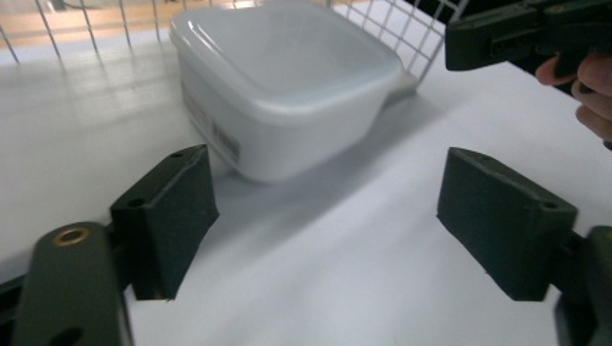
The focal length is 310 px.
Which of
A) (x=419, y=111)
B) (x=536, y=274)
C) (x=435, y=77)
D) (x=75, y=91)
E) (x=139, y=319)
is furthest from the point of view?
(x=435, y=77)

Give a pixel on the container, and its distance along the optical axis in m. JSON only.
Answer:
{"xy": [289, 87], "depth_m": 0.163}

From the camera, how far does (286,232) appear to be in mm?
196

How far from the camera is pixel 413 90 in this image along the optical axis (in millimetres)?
334

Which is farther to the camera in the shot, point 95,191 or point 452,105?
point 452,105

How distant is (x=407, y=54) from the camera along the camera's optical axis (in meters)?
0.403

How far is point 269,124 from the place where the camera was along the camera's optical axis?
15.9cm

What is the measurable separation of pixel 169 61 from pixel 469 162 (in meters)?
0.253

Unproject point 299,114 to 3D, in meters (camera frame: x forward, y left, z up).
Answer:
(0.159, 0.003, 0.030)

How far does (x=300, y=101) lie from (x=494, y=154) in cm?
23.1

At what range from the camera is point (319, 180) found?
9.06 inches

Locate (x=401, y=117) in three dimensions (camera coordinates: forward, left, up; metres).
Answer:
(0.305, -0.093, 0.054)

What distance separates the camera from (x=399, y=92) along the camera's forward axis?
31.7 centimetres

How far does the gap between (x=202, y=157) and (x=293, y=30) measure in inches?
5.76

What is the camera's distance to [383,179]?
24.5 centimetres

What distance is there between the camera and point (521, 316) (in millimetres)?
194

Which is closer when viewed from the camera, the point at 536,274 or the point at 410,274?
the point at 536,274
